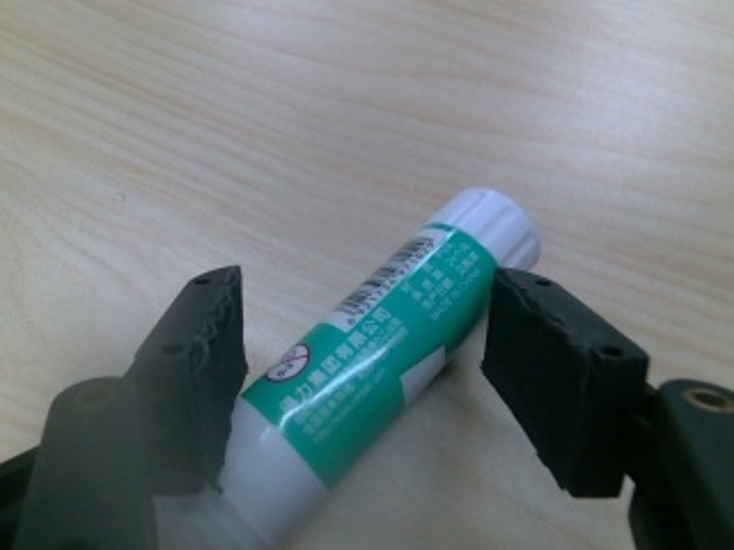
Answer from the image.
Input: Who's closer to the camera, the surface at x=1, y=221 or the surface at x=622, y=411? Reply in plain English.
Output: The surface at x=622, y=411 is in front.
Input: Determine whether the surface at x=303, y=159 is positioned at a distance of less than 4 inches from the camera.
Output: No
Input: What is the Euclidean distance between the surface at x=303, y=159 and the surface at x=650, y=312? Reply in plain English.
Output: That's roughly 4.1 inches.
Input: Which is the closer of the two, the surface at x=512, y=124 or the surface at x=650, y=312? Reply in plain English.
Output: Closer: the surface at x=650, y=312
